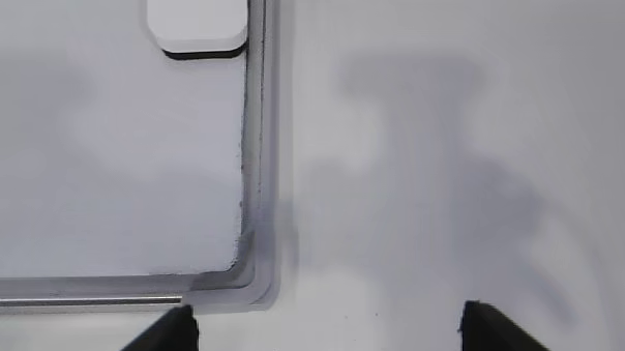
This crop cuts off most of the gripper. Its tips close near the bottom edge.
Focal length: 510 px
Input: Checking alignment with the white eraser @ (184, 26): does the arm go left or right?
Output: Left
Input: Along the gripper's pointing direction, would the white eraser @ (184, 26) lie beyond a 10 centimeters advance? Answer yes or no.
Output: Yes
